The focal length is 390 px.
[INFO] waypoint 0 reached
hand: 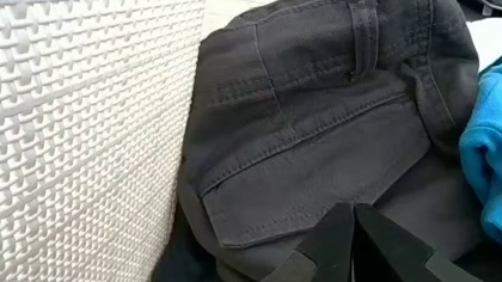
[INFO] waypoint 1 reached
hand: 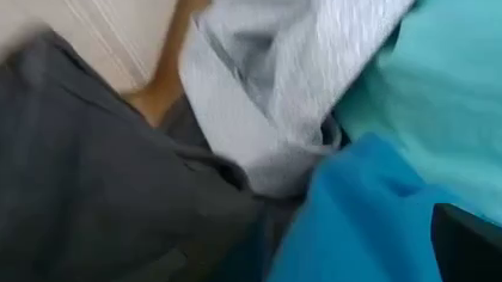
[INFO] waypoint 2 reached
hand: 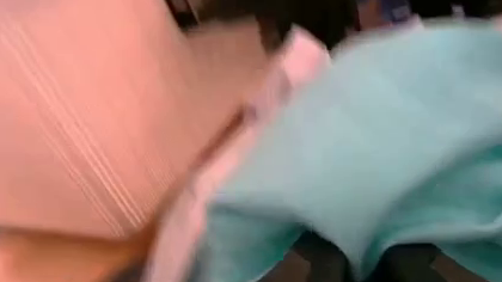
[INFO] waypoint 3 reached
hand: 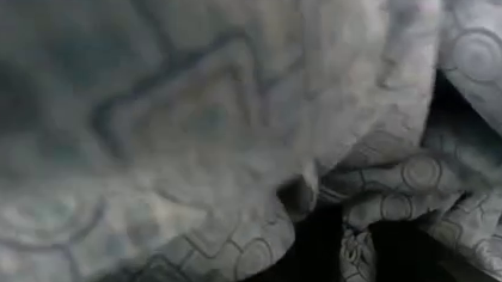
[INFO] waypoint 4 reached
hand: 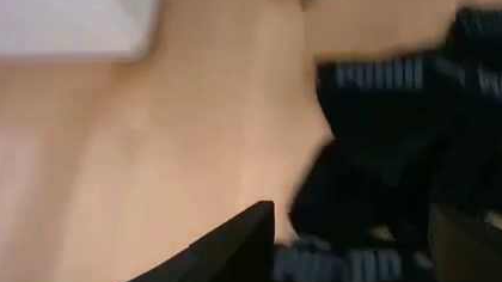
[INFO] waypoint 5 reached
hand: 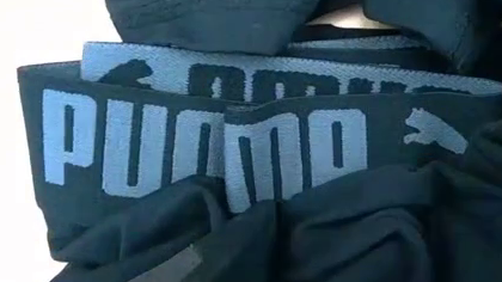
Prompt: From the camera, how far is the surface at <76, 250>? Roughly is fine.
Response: 100 mm

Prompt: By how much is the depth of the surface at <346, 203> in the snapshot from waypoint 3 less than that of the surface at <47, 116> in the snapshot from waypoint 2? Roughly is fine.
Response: 172 mm

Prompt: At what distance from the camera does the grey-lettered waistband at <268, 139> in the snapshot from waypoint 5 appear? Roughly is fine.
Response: 93 mm

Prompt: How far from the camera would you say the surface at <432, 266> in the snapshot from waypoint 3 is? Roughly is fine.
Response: 63 mm

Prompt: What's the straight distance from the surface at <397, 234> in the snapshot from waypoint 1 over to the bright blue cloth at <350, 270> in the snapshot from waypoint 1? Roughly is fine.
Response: 22 mm

